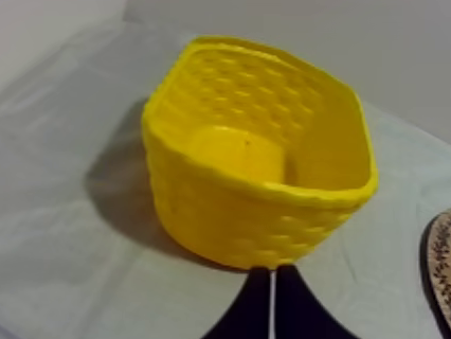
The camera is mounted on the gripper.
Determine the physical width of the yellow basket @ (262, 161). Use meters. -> Measured across, the yellow basket @ (262, 161) comes to 0.176 m.
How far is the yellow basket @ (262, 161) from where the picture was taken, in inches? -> Seen from the camera, the yellow basket @ (262, 161) lies at a depth of 18.5 in.
